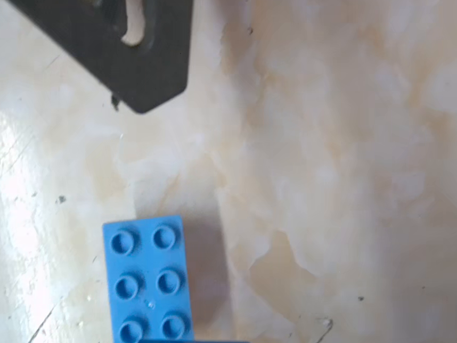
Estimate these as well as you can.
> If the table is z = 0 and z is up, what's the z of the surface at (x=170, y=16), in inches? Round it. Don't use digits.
Four inches
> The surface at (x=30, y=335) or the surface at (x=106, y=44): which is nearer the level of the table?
The surface at (x=30, y=335)
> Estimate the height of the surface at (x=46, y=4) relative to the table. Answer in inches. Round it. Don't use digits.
Five inches
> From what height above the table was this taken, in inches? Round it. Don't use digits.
Seven inches
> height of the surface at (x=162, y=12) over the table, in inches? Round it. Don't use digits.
Four inches
